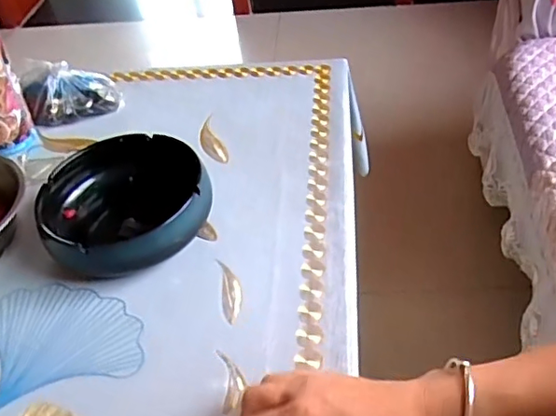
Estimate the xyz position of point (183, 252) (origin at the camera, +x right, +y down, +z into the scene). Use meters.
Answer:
(-0.090, 0.042, 0.547)

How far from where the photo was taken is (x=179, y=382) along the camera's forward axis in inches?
18.07

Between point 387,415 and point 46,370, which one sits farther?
point 46,370

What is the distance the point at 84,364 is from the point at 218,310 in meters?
0.116

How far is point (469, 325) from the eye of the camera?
0.990 metres

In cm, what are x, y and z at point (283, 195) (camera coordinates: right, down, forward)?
(0.8, -1.5, 60.4)

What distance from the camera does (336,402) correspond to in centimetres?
36.2

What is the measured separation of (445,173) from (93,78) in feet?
2.246

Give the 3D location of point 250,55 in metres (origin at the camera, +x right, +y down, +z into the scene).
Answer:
(-0.091, -0.540, 1.922)

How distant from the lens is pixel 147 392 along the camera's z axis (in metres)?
0.457

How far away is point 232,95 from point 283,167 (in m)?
0.170

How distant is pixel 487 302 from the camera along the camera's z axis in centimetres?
99.6

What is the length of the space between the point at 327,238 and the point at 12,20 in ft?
6.337

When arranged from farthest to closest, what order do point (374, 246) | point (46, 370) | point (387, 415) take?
point (374, 246)
point (46, 370)
point (387, 415)

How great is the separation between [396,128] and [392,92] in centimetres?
11.7

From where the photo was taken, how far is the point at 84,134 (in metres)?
0.717

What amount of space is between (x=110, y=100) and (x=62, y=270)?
0.269 metres

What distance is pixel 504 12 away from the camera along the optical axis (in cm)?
92.2

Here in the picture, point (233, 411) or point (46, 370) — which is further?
point (46, 370)

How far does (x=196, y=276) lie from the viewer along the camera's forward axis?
0.530 m

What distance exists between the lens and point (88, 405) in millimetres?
454

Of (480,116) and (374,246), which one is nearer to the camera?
(480,116)

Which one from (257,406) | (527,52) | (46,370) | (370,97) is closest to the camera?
(257,406)
